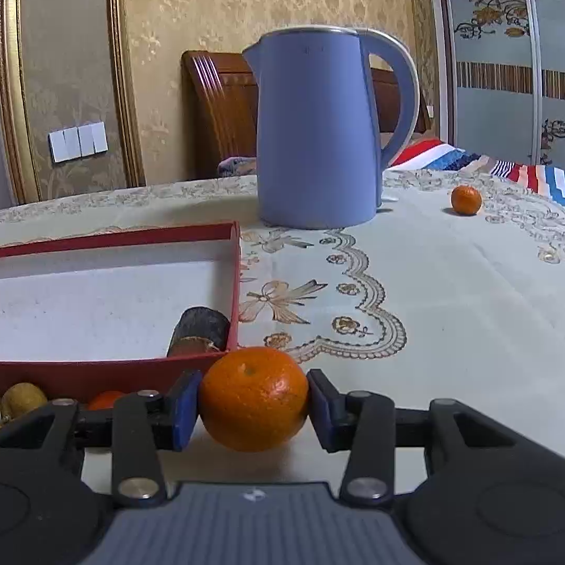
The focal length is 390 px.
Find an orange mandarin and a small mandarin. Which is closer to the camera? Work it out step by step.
Orange mandarin: at (254, 398), depth ≈ 11.7 cm
Small mandarin: at (466, 200), depth ≈ 43.8 cm
Comparison: 11.7 < 43.8
Answer: orange mandarin
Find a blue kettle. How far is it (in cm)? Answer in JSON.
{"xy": [318, 128], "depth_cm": 39.2}
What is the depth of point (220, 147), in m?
1.227
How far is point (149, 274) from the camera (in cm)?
33.9
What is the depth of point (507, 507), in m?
0.044
